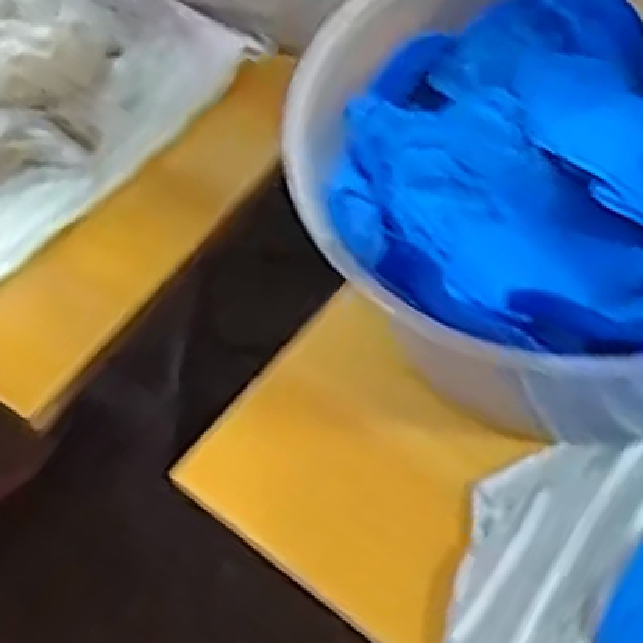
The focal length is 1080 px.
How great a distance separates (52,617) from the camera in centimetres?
101.4

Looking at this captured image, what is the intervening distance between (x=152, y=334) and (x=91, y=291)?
39.6cm

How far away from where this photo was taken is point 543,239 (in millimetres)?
438

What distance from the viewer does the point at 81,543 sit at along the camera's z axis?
103.0 cm

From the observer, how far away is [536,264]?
429 mm

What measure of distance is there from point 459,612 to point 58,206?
1.065ft

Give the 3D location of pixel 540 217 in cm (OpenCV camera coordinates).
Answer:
(9.2, -4.4, 44.4)

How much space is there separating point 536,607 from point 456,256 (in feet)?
0.430

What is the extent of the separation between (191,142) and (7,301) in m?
0.134

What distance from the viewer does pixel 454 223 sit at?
0.430m

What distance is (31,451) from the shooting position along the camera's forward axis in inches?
41.19

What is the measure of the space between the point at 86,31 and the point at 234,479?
30.5 centimetres

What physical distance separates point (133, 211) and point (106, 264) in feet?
0.108

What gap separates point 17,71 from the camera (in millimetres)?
585

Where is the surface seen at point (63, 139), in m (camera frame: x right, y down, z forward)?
(-0.144, -0.103, 0.611)

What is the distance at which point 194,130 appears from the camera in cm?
62.4

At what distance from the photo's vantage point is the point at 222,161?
0.639 m

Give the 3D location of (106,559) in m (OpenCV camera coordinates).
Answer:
(-0.188, 0.208, 1.013)
